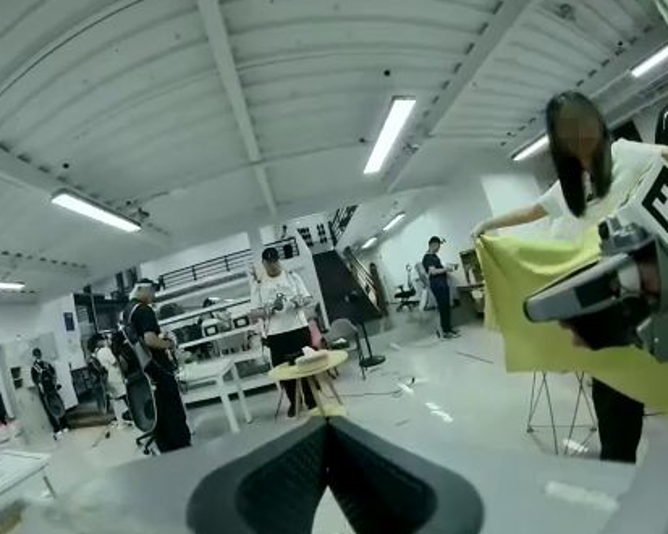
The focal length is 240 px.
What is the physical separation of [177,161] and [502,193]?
4316mm

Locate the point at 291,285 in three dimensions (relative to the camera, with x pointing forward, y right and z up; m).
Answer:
(2.236, -0.390, -0.172)

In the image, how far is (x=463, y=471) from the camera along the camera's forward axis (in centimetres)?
98.6

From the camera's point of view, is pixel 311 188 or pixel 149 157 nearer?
pixel 149 157

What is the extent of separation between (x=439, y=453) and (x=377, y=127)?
301.7cm

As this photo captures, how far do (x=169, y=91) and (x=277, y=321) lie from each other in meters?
2.074

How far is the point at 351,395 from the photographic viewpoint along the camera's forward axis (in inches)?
94.35

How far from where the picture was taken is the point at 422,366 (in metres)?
2.653

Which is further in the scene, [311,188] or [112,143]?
[311,188]

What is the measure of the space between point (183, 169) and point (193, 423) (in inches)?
118.59

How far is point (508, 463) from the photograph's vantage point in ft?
2.999

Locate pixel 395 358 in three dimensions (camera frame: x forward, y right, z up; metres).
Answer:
(3.206, 0.868, -1.258)

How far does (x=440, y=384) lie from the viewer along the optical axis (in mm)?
2096

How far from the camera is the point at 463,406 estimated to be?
5.290 ft

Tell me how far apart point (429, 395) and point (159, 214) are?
3885mm

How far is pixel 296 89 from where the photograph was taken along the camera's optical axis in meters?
1.814

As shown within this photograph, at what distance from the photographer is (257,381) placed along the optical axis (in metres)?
3.148

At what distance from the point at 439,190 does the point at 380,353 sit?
9.959 ft

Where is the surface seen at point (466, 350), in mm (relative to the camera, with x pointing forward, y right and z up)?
(2715, 1647, -992)

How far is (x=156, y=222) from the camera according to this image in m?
3.035

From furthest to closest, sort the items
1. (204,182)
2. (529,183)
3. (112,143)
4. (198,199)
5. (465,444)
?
1. (529,183)
2. (198,199)
3. (204,182)
4. (112,143)
5. (465,444)

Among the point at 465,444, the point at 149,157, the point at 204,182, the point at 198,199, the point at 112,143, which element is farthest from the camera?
the point at 198,199

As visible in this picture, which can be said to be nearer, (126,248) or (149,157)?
(149,157)
